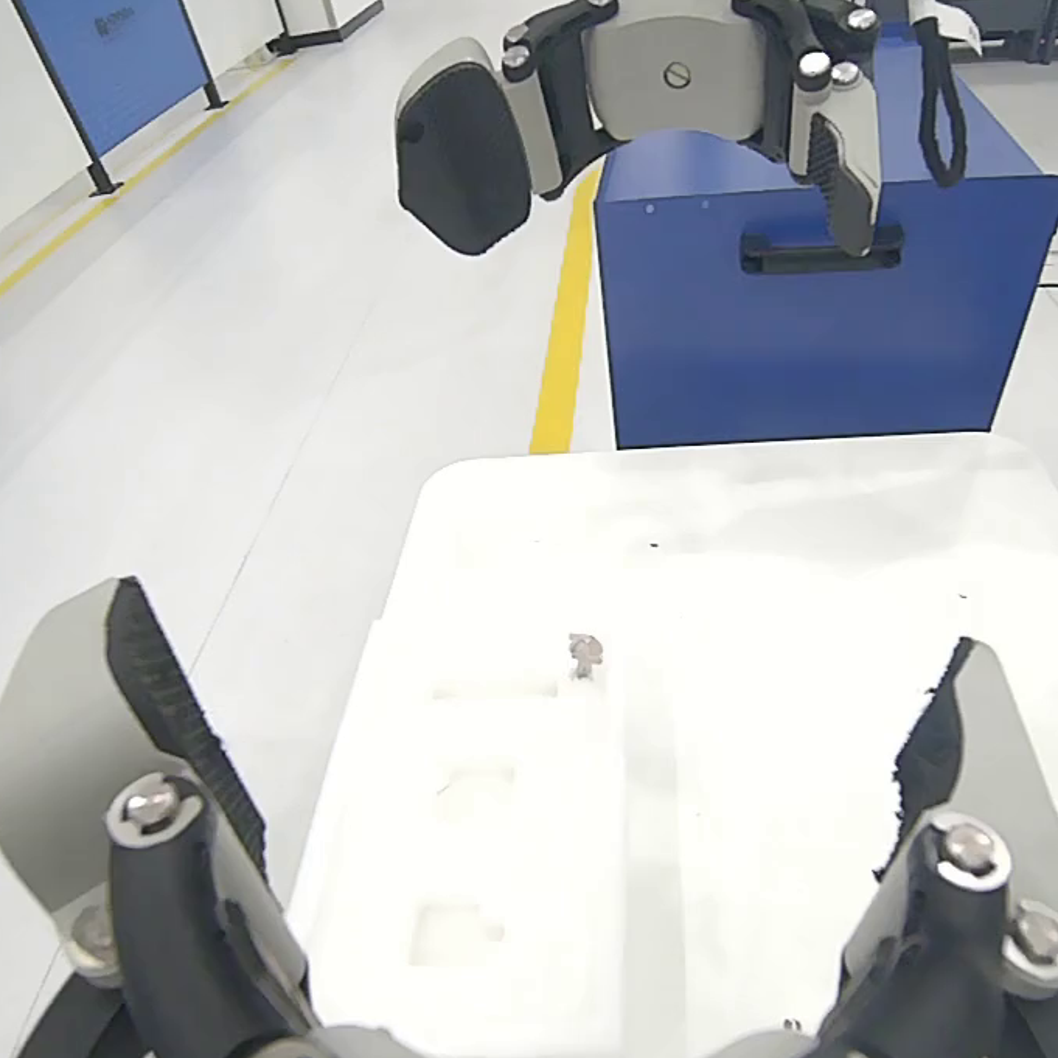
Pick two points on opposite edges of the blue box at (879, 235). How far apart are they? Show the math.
Physical span: about 40.4 cm
Endpoints: (600, 250), (1055, 227)
Apparent span = sqrt((1055 - 600)^2 + (250 - 227)^2) = 456 px
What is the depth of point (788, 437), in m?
0.81
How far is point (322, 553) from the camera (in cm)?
163.5
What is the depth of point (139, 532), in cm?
177.0
